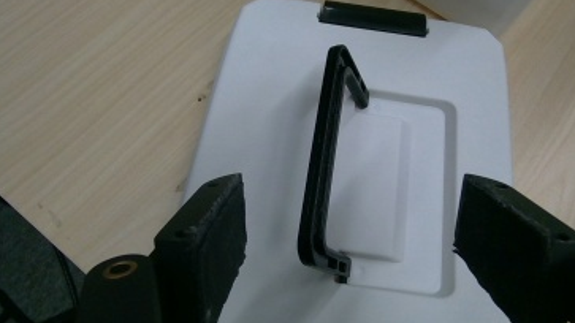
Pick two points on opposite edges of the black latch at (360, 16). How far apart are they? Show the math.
True size ≈ 6.6 cm
Edges: (321, 11), (424, 26)
Apparent size = √((424 − 321)² + (26 − 11)²) = 104 px
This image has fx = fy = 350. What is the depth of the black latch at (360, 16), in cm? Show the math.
Depth = focal length × true size ÷ apparent size = 350 × 6.6 ÷ 104 = 22.2 cm
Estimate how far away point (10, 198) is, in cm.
20.1
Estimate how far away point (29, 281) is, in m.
0.854
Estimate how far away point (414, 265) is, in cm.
17.4
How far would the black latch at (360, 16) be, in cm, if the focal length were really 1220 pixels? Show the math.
Depth = focal length × true size ÷ apparent size = 1220 × 6.6 ÷ 104 = 77.4 cm
